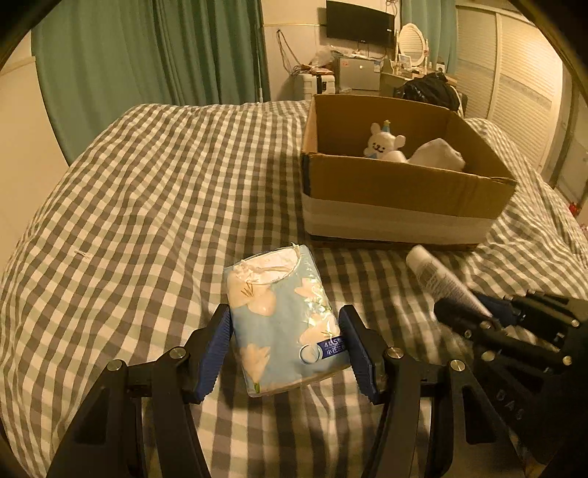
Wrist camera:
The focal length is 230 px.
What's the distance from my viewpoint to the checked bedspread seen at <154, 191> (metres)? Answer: 0.219 m
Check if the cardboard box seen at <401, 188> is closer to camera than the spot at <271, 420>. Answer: no
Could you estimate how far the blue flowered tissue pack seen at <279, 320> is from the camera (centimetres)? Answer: 10.3 cm
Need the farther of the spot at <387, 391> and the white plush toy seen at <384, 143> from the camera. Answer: the white plush toy seen at <384, 143>
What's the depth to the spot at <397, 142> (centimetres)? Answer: 25.9 cm
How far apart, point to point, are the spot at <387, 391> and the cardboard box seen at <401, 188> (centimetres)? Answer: 14.9 cm
